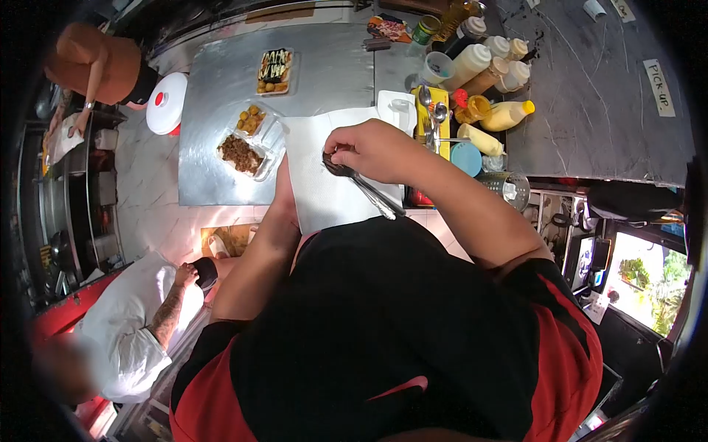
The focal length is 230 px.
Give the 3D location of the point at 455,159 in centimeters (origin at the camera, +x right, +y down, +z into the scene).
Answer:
(24.3, -18.8, 56.5)

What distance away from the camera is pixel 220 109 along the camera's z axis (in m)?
0.503

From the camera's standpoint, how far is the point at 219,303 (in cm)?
30.0

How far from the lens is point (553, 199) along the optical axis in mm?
1205

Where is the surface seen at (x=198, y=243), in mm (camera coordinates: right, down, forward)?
(-1147, 102, 1230)

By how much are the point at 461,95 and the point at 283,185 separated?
49.6cm

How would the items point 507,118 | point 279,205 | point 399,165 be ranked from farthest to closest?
point 507,118
point 279,205
point 399,165

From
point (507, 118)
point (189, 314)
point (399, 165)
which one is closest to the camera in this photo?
point (399, 165)

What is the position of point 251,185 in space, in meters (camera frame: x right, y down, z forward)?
(-0.347, -0.128, 0.610)

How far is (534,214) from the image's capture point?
1440mm

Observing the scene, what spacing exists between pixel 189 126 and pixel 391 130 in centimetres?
64.9

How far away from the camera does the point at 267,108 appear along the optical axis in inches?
21.42

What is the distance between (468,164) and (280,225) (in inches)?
20.30

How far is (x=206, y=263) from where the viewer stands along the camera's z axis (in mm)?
858

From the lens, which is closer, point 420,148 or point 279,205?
point 420,148

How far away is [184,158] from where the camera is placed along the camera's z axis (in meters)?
0.526

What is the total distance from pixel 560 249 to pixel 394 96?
169.7 centimetres

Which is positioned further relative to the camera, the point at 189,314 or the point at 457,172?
the point at 189,314

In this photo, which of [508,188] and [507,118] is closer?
[507,118]

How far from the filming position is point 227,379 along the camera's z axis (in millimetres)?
141

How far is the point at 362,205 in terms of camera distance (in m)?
0.388

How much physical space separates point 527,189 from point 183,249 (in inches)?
73.98

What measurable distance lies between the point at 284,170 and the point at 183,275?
2.115ft
